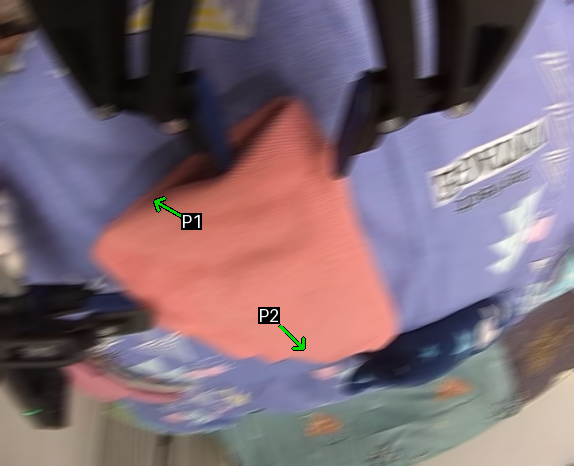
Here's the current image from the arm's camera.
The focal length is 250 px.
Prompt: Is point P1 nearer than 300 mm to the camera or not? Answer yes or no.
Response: yes

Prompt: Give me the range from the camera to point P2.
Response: approximately 234 mm

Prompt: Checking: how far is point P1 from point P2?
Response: approximately 196 mm

